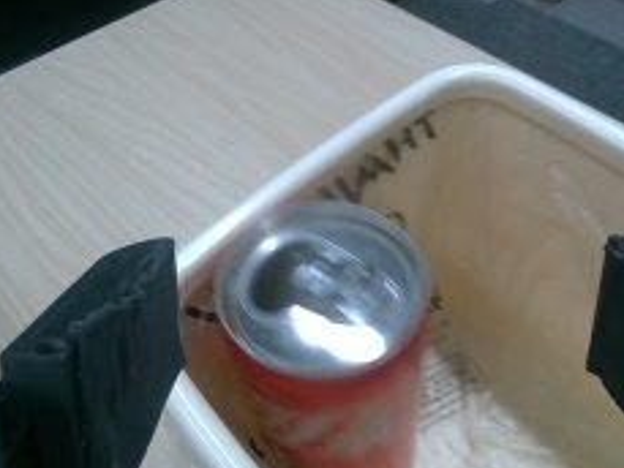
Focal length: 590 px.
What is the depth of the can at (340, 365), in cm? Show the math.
True span: about 4.7 cm
Edges: (246, 386), (422, 347)
Span in the image = sqrt((422 - 246)^2 + (386 - 347)^2) = 180 px
Distance = focal length * true span / span in the image = 590 * 4.7 / 180 = 15.4 cm
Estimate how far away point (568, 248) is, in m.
0.228
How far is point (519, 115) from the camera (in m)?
0.208
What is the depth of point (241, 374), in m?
0.159
